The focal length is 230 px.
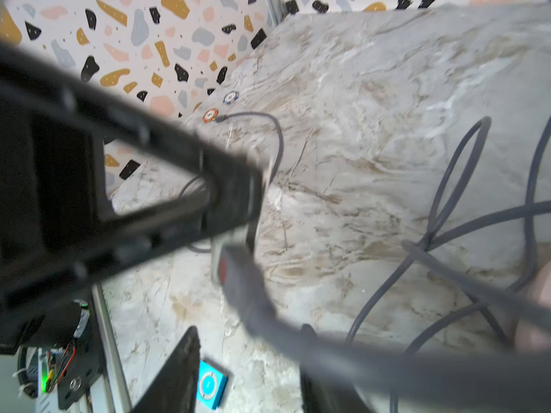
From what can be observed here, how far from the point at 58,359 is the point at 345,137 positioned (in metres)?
0.51

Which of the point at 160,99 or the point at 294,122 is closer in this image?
the point at 294,122

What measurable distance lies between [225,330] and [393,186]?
0.812 feet

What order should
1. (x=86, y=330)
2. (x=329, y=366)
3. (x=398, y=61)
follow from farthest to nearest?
(x=398, y=61) → (x=86, y=330) → (x=329, y=366)

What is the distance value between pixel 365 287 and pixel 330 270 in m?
0.04

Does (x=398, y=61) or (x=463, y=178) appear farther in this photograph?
(x=398, y=61)

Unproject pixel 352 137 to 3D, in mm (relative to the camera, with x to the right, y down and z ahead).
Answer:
(105, -91, 343)

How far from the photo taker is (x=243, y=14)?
0.61 m

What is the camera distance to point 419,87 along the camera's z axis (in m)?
0.35

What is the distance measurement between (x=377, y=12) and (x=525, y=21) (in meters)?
0.23

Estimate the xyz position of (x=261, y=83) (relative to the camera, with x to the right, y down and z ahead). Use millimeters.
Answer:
(-34, -248, 501)

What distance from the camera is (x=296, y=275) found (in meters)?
0.27

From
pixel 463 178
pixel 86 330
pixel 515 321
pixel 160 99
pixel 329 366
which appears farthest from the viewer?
pixel 160 99

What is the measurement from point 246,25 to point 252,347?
713 mm

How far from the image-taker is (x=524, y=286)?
20.8cm

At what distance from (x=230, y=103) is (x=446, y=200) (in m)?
0.42

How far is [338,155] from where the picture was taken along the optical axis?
1.099 feet

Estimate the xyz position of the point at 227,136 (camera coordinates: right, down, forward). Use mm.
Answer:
(-96, -129, 450)

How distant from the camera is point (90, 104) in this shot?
0.04 m

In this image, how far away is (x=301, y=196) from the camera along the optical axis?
0.32 m

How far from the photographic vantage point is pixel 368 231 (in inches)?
10.57

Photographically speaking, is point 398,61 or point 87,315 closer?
point 87,315

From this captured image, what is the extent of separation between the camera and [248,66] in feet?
1.84
